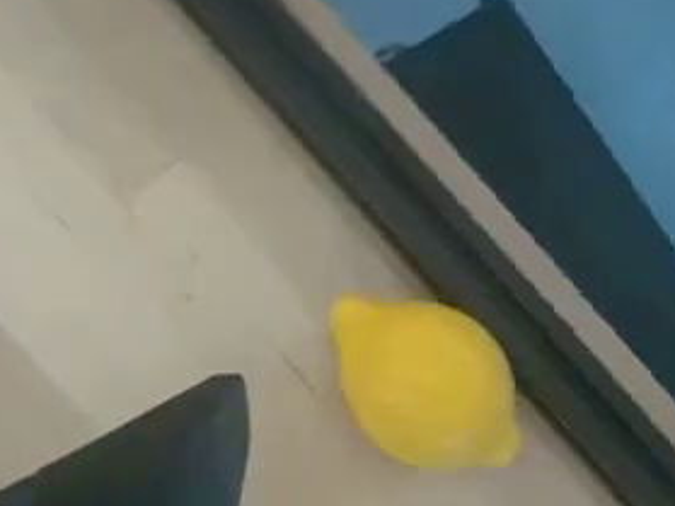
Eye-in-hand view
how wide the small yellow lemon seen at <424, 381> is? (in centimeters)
Roughly 4.6 cm.
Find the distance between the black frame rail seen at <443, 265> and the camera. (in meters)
Roughly 0.217 m.
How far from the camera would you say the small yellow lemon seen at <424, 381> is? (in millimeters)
Roughly 195 mm.
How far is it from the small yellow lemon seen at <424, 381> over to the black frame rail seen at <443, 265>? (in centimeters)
Roughly 3.7 cm.
